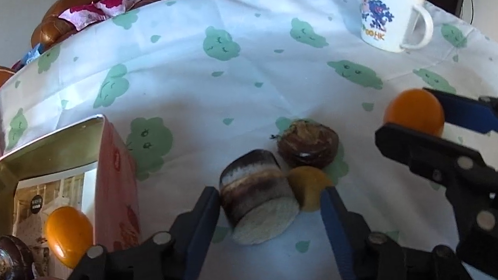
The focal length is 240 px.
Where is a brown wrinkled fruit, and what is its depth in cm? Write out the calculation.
Location: (307, 143)
Edge pixels: (277, 142), (338, 145)
Size in the image = √((338 - 277)² + (145 - 142)²) = 61 px
Real size ≈ 4.0 cm
Distance = focal length · real size / size in the image = 240 · 4.0 / 61 = 15.7 cm
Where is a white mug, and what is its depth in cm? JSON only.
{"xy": [393, 6], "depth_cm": 24.3}
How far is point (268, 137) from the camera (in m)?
0.18
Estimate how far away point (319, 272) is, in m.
0.11
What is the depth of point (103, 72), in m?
0.24
